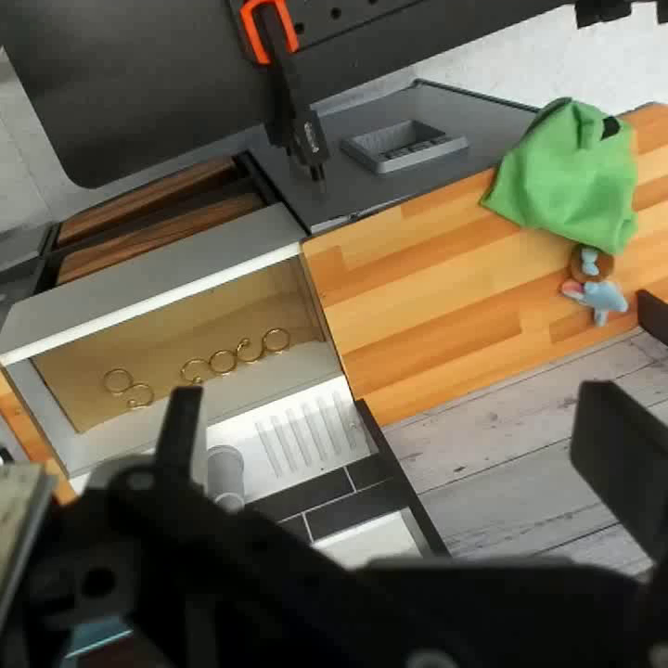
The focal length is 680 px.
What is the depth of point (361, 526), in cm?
75.2
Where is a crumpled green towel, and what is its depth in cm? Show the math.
Pixel: (564, 182)
Opposite edges: (549, 233), (607, 114)
Span in the image = √((607 − 549)² + (233 − 114)²) = 132 px
Physical span ≈ 13.9 cm
Depth = focal length × physical span / span in the image = 680 × 13.9 / 132 = 71.6 cm
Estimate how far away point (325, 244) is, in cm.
73.2
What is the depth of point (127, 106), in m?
0.47
